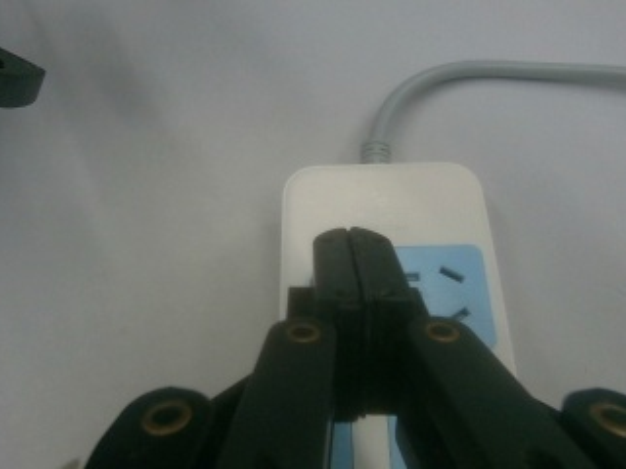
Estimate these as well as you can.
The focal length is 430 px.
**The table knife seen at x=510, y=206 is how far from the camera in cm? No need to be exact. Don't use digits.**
not in view

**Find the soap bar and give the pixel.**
soap bar not visible

**From where this photo was taken, how far away is the spot at pixel x=580, y=155 in cm? No need to be exact. Don't use digits.**
eighteen centimetres

